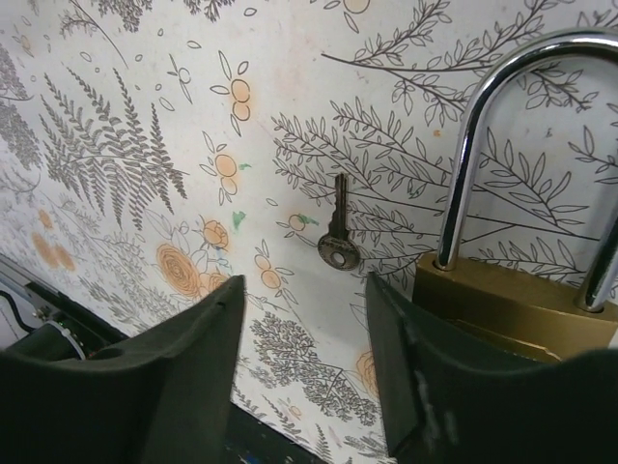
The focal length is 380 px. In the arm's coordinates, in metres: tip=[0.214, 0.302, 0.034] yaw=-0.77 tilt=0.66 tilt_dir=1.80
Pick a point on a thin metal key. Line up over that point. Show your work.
Thin metal key: pixel (340, 253)
Going straight down, the gripper lands at: (332, 260)
Error right in the image ≈ 0.004 m
Error up in the image ≈ 0.003 m
Image right, in the arm's axes = (cos(yaw), sin(yaw)) = (cos(-0.77), sin(-0.77)) = (0.718, -0.696)
Image up, in the arm's axes = (-sin(yaw), cos(yaw)) = (0.696, 0.718)
Move = error right × image right + error up × image up = 0.004 × (0.718, -0.696) + 0.003 × (0.696, 0.718) = (0.005, -0.001) m
New position = tip + move = (0.214, 0.302) + (0.005, -0.001) = (0.219, 0.301) m
Distance to move = √(0.005² + (-0.001)²) = 0.005 m
Lined up already (within 0.02 m)? 0.005 < 0.02, so yes
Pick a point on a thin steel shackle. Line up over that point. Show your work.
Thin steel shackle: pixel (597, 43)
Going straight down, the gripper lands at: (332, 260)
Error right in the image ≈ 0.069 m
Error up in the image ≈ 0.086 m
Image right, in the arm's axes = (cos(yaw), sin(yaw)) = (cos(-0.77), sin(-0.77)) = (0.718, -0.696)
Image up, in the arm's axes = (-sin(yaw), cos(yaw)) = (0.696, 0.718)
Move = error right × image right + error up × image up = 0.069 × (0.718, -0.696) + 0.086 × (0.696, 0.718) = (0.109, 0.014) m
New position = tip + move = (0.214, 0.302) + (0.109, 0.014) = (0.323, 0.316) m
Distance to move = √(0.109² + 0.014²) = 0.110 m
Lined up already (within 0.02 m)? 0.110 ≥ 0.02, so no
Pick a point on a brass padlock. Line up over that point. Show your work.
Brass padlock: pixel (537, 318)
Going straight down, the gripper lands at: (332, 260)
Error right in the image ≈ 0.077 m
Error up in the image ≈ 0.015 m (as if seen from straight overhead; perspective puts the point's pixel below the landing spot)
Image right, in the arm's axes = (cos(yaw), sin(yaw)) = (cos(-0.77), sin(-0.77)) = (0.718, -0.696)
Image up, in the arm's axes = (-sin(yaw), cos(yaw)) = (0.696, 0.718)
Move = error right × image right + error up × image up = 0.077 × (0.718, -0.696) + 0.015 × (0.696, 0.718) = (0.066, -0.043) m
New position = tip + move = (0.214, 0.302) + (0.066, -0.043) = (0.280, 0.259) m
Distance to move = √(0.066² + (-0.043)²) = 0.079 m
Lined up already (within 0.02 m)? 0.079 ≥ 0.02, so no
